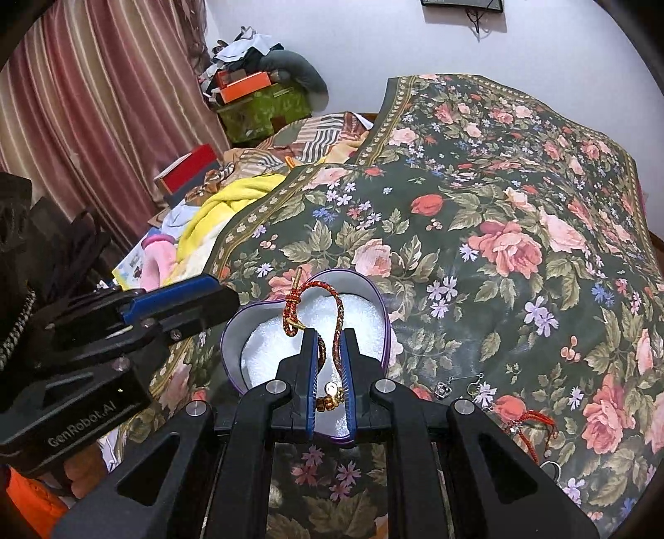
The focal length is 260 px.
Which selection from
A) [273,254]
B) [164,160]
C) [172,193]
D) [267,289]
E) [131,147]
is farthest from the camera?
[164,160]

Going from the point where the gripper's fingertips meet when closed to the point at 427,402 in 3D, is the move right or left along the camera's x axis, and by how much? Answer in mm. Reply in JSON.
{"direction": "right", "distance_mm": 32}

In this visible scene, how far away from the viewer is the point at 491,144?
37.2cm

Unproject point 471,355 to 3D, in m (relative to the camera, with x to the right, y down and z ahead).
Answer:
(0.091, 0.050, 0.134)

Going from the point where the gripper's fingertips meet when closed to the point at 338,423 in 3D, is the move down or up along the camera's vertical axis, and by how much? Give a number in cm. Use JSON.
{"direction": "down", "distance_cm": 3.4}

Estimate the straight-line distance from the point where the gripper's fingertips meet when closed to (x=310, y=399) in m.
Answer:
0.057

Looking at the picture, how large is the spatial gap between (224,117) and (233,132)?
0.128m

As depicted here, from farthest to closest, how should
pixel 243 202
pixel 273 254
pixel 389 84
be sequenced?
pixel 389 84 → pixel 243 202 → pixel 273 254

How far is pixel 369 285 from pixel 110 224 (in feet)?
5.523

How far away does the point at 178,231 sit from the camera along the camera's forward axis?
0.612 metres

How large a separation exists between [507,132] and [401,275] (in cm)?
48.8

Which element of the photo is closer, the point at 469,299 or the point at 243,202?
the point at 469,299

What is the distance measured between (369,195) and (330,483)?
0.788 feet

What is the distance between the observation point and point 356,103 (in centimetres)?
131.9

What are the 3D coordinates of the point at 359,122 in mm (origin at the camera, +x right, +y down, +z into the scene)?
(128, -551, 810)

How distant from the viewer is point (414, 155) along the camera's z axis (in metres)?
0.393

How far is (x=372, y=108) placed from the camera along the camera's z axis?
130.0cm

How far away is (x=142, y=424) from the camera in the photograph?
0.549 feet

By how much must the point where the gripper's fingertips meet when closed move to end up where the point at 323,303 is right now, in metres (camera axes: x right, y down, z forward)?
(-0.001, -0.018, 0.034)

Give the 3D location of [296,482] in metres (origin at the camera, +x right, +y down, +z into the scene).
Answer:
(-0.016, 0.118, 0.109)

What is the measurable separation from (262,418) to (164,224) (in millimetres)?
797

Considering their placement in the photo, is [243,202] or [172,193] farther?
[172,193]

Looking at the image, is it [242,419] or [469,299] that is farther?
[469,299]

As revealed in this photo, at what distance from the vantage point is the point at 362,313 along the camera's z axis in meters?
0.148

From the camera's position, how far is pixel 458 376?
131 mm

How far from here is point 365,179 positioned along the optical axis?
0.255 m

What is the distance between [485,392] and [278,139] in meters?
1.079
